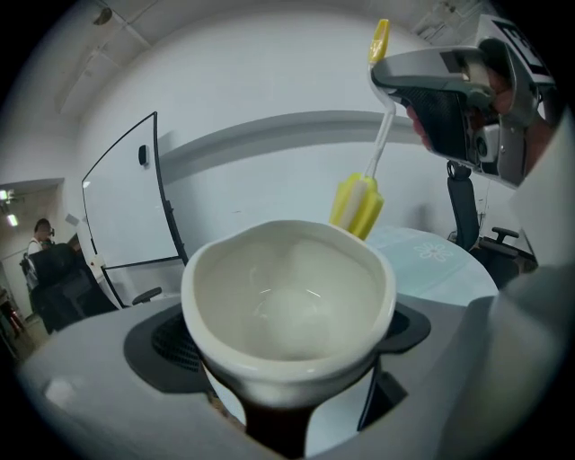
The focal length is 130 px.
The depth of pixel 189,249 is 101.1 centimeters.
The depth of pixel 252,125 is 73.4 centimeters.
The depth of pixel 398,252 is 46.7 centimeters.
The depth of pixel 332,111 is 70.9 centimeters.
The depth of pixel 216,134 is 71.8 centimeters.
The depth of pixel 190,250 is 101.4 centimeters.
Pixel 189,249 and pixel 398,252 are 142.0 centimeters apart.
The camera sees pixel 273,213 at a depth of 98.7 centimeters.
